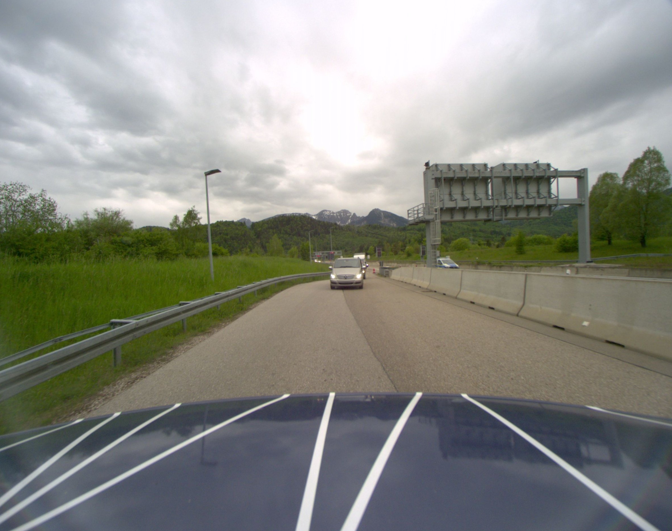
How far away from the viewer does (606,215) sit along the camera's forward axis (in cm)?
4200

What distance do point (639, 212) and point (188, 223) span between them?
247 ft

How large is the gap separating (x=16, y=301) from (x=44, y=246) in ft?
26.2

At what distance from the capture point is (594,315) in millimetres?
4981

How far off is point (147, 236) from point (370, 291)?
1638cm

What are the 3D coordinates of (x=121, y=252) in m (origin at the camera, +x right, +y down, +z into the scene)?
(-13.55, -0.82, 16.01)

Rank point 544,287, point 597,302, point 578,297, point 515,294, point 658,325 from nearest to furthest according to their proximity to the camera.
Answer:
point 658,325, point 597,302, point 578,297, point 544,287, point 515,294

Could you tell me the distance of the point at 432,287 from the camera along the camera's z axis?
43.7 feet

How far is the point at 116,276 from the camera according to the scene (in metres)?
8.08

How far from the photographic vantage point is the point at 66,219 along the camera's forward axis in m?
14.3

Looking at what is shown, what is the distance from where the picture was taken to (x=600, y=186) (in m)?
46.8

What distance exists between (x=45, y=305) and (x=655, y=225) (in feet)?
203

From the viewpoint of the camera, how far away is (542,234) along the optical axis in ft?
229

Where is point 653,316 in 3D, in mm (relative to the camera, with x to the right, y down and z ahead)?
(4909, 788, 4057)

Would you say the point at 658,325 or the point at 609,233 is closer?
the point at 658,325

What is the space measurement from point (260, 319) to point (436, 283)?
896cm

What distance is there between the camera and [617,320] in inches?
180

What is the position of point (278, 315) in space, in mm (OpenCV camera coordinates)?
(-1904, 1645, 8415)

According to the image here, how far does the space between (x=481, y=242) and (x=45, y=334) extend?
8239cm

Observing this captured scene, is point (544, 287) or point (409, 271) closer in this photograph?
point (544, 287)

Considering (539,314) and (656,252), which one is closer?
(539,314)

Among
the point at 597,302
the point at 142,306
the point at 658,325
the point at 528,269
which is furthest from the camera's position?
the point at 528,269

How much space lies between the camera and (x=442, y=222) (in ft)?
76.2
